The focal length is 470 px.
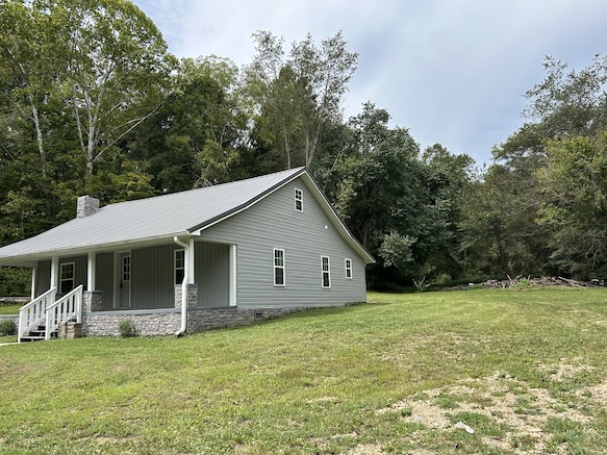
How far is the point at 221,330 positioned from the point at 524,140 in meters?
33.0

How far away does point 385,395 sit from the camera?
19.2 feet

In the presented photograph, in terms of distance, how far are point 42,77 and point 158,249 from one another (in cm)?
2089

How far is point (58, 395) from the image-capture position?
6.83m

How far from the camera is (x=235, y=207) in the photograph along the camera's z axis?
46.5 feet

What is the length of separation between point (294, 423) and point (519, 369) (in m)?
3.63

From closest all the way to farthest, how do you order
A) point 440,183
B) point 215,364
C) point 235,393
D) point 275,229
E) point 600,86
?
point 235,393
point 215,364
point 275,229
point 600,86
point 440,183

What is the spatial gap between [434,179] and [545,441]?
3454cm

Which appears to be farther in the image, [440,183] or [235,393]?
[440,183]

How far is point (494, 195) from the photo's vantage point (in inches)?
1379

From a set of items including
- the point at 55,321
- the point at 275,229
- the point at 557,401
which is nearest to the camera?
the point at 557,401

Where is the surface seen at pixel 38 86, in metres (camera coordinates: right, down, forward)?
(-16.19, -8.57, 28.88)

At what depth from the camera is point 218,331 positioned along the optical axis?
12.4m

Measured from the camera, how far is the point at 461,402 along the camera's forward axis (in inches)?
213

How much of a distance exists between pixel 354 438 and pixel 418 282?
30477 mm

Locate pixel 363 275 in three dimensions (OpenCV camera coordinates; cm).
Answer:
(286, 227, 2227)

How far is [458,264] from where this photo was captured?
40.4m

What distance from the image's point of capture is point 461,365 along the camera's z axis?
23.4ft

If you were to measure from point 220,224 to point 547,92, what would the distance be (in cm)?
2833

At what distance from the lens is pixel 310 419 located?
5.13 meters

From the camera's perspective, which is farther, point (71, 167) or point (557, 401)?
point (71, 167)

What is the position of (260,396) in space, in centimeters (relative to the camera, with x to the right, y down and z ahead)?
(-56, 220, 614)

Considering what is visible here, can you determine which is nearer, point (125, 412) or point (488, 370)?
point (125, 412)
